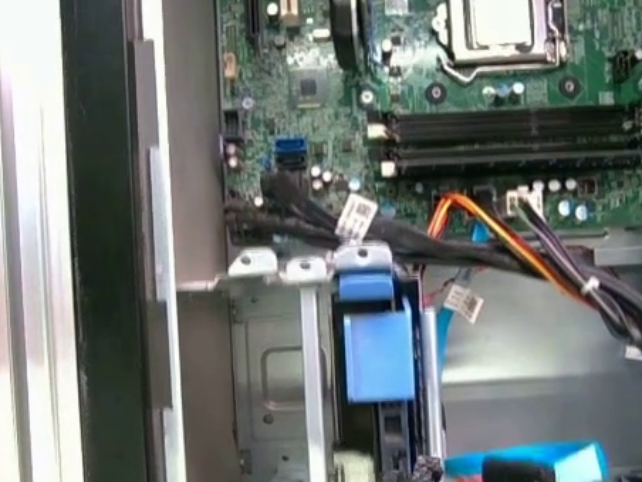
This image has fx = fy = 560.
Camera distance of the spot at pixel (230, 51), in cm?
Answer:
Maybe 32.8 cm.
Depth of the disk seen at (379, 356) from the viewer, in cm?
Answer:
I'd estimate 17.1 cm.
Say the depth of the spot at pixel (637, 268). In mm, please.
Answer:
It's 310 mm away.
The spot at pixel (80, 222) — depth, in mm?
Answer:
That's 164 mm.
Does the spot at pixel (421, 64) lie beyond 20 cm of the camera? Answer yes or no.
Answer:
yes
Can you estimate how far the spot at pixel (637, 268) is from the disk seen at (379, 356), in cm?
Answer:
Somewhere around 21.7 cm.
